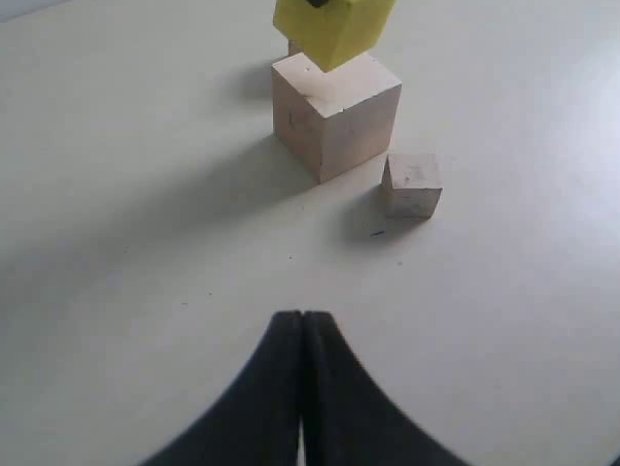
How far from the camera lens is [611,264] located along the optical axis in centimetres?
41.5

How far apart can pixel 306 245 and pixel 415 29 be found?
332 millimetres

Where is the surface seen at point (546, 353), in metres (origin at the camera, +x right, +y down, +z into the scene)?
(0.168, 0.085, 0.371)

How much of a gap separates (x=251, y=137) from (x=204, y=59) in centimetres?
13.4

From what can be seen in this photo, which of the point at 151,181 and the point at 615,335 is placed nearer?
the point at 615,335

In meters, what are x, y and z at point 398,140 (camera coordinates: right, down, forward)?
(0.085, -0.089, 0.489)

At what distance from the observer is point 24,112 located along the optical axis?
49.7 cm

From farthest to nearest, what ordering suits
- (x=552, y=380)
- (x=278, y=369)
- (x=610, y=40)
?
(x=610, y=40), (x=552, y=380), (x=278, y=369)

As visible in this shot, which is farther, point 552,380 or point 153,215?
point 153,215

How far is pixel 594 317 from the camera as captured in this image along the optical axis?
0.388 m

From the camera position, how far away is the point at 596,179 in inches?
18.35

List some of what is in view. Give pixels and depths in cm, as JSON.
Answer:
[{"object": "small cube", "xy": [413, 185], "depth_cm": 40.7}, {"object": "large cube", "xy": [336, 113], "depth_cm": 39.3}]

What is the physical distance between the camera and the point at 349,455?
65 millimetres

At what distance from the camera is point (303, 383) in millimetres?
99

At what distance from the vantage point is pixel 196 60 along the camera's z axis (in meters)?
0.552

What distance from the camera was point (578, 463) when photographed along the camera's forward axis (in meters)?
0.330

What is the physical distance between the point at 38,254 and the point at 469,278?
34.2cm

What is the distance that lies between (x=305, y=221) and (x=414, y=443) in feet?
1.195
